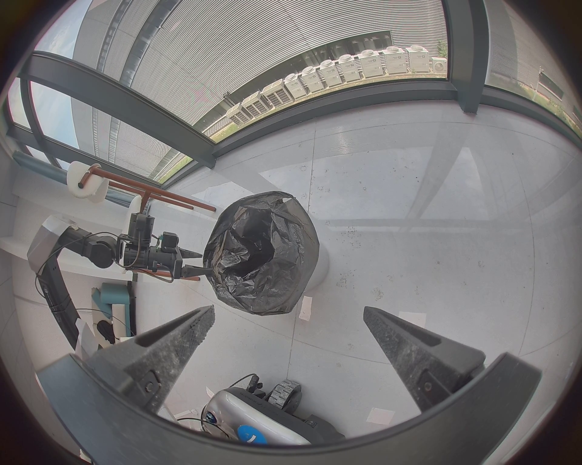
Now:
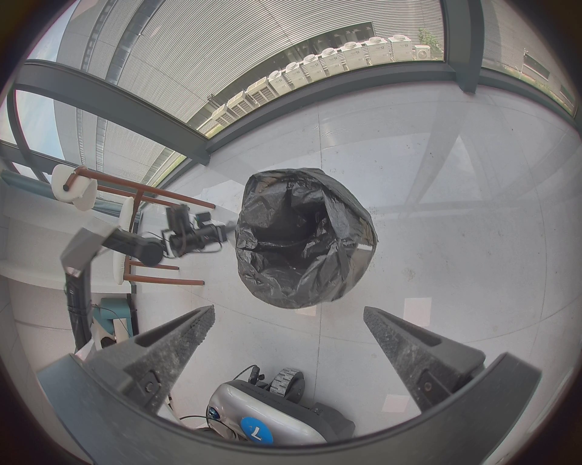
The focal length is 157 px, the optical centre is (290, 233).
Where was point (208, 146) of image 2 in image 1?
[214, 150]
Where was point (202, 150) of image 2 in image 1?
[209, 154]
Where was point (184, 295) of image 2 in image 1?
[181, 288]
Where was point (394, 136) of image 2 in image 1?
[384, 158]
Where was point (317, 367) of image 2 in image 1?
[289, 368]
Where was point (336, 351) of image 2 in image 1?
[306, 355]
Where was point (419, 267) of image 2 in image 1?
[390, 288]
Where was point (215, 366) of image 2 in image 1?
[202, 356]
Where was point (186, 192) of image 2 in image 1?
[192, 190]
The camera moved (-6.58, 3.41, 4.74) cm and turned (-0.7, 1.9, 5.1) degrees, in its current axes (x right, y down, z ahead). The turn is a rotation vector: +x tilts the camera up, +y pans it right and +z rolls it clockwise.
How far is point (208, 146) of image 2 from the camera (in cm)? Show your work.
In image 1: (214, 150)
Lens distortion: too large to triangulate
Depth ≈ 89.6 cm
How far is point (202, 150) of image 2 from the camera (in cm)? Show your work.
In image 1: (209, 154)
Lens distortion: too large to triangulate
Depth ≈ 89.2 cm
